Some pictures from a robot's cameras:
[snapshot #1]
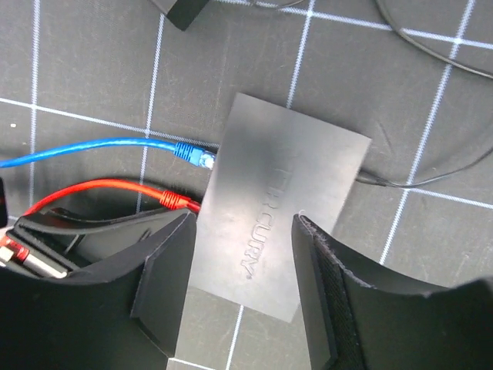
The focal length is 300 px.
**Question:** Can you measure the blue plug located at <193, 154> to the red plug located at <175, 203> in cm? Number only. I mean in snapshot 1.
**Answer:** 4.3

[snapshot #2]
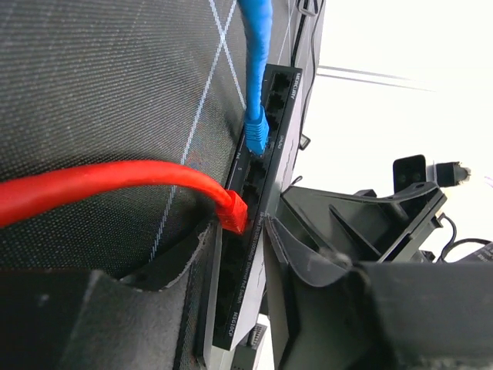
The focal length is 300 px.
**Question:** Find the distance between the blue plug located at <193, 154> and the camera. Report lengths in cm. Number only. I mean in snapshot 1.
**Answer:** 23.1

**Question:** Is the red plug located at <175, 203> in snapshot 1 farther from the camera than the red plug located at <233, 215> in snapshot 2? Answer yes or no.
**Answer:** yes

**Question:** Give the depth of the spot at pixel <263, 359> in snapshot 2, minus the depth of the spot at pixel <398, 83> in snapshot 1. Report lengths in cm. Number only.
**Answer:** 43.4

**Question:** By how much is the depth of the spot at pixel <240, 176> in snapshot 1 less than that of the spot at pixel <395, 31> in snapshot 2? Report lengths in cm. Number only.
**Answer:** 37.8

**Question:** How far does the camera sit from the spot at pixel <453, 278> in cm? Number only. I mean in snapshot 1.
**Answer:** 24.3

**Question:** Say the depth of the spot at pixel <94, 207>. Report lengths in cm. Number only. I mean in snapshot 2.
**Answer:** 6.6

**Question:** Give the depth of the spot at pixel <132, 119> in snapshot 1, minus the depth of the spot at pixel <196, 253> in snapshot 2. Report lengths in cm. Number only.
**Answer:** 15.2

